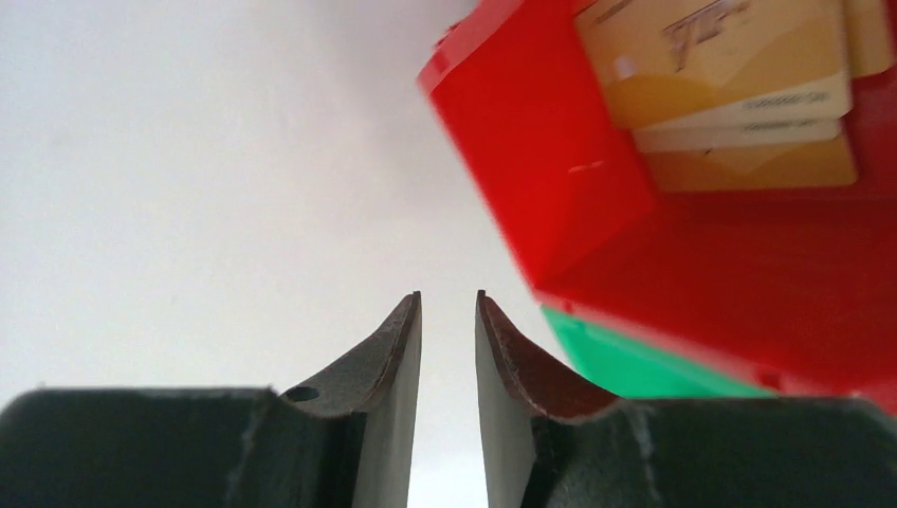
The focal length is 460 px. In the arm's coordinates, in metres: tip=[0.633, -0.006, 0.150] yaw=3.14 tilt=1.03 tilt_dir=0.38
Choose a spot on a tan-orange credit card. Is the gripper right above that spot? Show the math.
Tan-orange credit card: at (705, 62)
Going straight down, the gripper lands at: (711, 137)
Offset right in the picture ~ -0.018 m
Offset up in the picture ~ 0.023 m
Picture right, in the arm's axes = (cos(yaw), sin(yaw)) = (cos(3.14), sin(3.14)) = (-1.000, 0.002)
Picture up, in the arm's axes = (-sin(yaw), cos(yaw)) = (-0.002, -1.000)
Move = offset right * picture right + offset up * picture up = -0.018 * (-1.000, 0.002) + 0.023 * (-0.002, -1.000) = (0.018, -0.023) m
Target = tip + move = (0.633, -0.006) + (0.018, -0.023) = (0.651, -0.029) m
Distance to move = sqrt(0.018**2 + (-0.023)**2) = 0.029 m
Lined up (within 0.02 m)? 0.029 >= 0.02, so no
